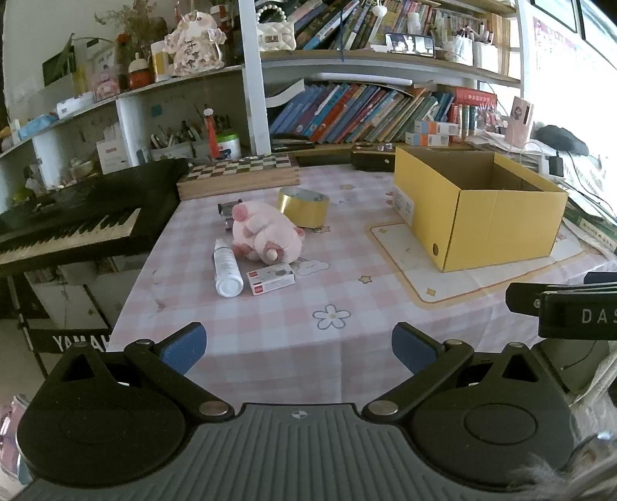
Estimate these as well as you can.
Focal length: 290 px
Of point (249, 389) and point (103, 211), the one nearer the lens is point (249, 389).
Point (95, 278) and point (140, 367) sit about 116.5 centimetres from each other.
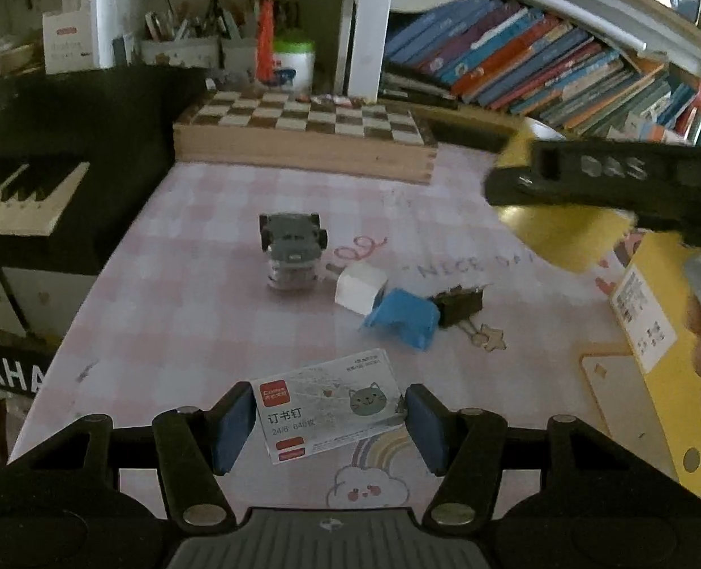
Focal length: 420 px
Of point (581, 63) and point (451, 290), the one nearer the lens is point (451, 290).
Point (581, 63) and point (482, 122) sit about 22.9 centimetres from each other.
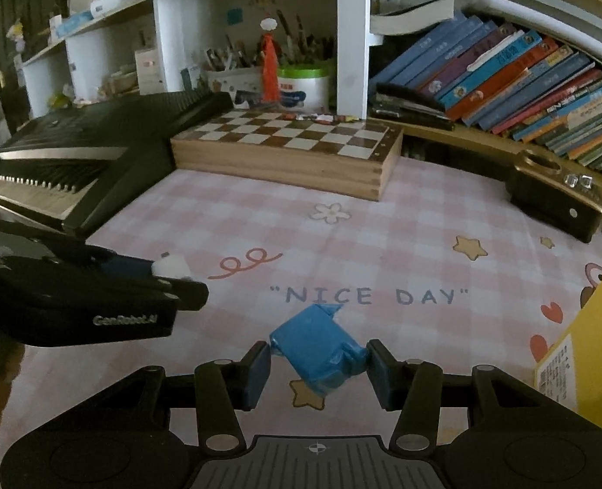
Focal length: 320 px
Of point (385, 32) and point (275, 300), the one nearer the lens is point (275, 300).
Point (346, 213) and point (275, 300) sit about 13.1 centimetres from each other.
